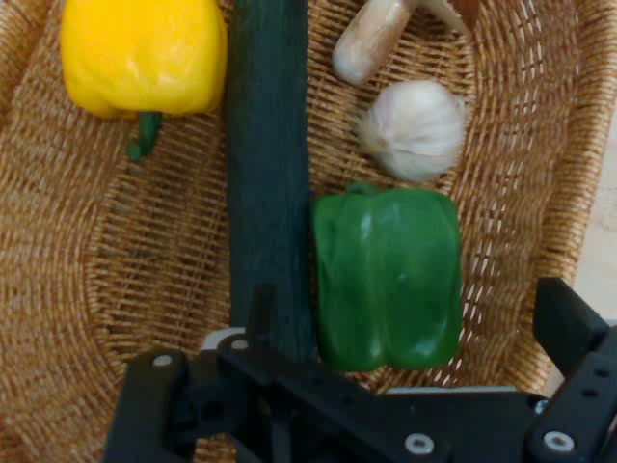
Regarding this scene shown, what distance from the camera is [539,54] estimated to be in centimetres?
28.7

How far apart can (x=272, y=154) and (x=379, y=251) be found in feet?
0.224

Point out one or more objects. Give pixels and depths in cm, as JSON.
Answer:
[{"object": "green bell pepper", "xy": [388, 278], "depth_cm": 23.5}, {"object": "long dark green cucumber", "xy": [267, 174], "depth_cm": 26.0}]

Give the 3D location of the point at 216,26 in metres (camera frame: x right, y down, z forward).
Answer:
(-0.043, -0.096, 0.274)

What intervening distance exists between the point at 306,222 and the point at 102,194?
0.121 m

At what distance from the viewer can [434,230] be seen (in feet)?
0.777

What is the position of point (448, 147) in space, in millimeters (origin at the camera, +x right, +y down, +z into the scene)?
(64, -38, 266)

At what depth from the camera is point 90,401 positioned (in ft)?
0.924

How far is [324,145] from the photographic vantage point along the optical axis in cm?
31.3

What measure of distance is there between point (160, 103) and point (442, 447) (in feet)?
0.702

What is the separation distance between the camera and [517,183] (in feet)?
0.923

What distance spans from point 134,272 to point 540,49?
0.762 feet

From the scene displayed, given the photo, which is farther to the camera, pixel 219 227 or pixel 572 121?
pixel 219 227

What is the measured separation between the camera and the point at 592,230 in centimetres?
30.8

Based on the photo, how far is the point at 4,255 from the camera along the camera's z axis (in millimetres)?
279

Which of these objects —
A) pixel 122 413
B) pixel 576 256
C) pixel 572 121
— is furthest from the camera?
pixel 572 121

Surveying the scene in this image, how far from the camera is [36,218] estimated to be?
0.294 metres

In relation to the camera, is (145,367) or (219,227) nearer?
(145,367)
